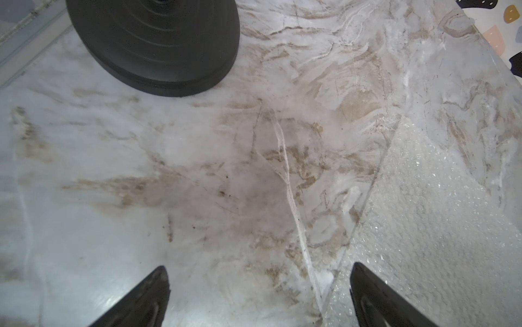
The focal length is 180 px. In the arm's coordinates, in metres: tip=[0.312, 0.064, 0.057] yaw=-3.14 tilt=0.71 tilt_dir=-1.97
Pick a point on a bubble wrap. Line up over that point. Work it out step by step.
Bubble wrap: at (435, 241)
Going straight down, the gripper lands at: (238, 251)
Gap right in the picture ≈ 0.225 m
Gap up in the picture ≈ -0.006 m, ignoring height (the point only appears above the landing spot because of the viewpoint)
Picture right, in the arm's axes = (cos(yaw), sin(yaw)) = (cos(-3.14), sin(-3.14)) = (-1.000, -0.002)
Picture up, in the arm's axes = (-sin(yaw), cos(yaw)) = (0.002, -1.000)
Move = gap right × picture right + gap up × picture up = 0.225 × (-1.000, -0.002) + (-0.006) × (0.002, -1.000) = (-0.225, 0.006) m
New position = tip + move = (0.312, 0.064) + (-0.225, 0.006) = (0.087, 0.070) m
Length of the move = √((-0.225)² + 0.006²) = 0.225 m
Lined up before the move (within 0.02 m)? 0.225 ≥ 0.02, so no
